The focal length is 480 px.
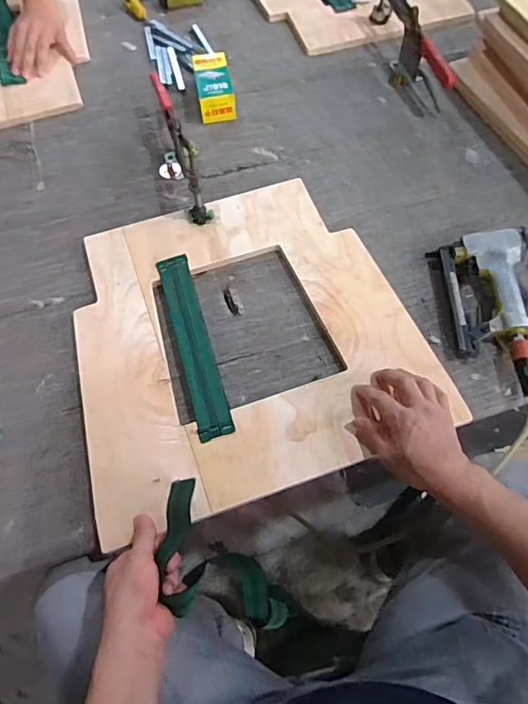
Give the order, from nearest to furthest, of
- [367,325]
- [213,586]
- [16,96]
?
[367,325] < [16,96] < [213,586]

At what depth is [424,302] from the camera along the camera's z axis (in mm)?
721

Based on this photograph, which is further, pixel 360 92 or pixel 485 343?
pixel 360 92

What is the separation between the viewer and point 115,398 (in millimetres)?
649

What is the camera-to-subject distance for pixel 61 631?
549 millimetres

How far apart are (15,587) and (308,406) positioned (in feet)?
2.629

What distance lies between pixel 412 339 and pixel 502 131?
44.4 centimetres

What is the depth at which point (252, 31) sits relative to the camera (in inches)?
39.51

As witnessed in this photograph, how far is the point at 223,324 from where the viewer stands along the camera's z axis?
710mm

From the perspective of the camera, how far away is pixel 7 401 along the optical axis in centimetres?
66.6

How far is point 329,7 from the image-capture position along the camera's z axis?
40.11 inches

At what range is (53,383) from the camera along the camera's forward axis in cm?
67.4

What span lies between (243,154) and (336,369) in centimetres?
43.5

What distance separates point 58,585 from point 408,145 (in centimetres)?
86.3

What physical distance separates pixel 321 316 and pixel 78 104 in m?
0.645

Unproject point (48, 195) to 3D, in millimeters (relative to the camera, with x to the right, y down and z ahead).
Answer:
(-369, -267, 825)

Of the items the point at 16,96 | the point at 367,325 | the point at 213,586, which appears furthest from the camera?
the point at 213,586

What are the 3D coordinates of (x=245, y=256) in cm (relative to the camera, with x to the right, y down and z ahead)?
(-2.9, -15.0, 75.8)

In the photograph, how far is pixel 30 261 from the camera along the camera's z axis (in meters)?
0.770

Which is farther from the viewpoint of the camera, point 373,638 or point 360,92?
point 360,92

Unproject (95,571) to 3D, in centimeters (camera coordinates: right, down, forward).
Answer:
(-20.7, 27.0, 59.4)

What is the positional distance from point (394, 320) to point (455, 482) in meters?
0.250

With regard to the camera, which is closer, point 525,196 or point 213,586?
point 525,196
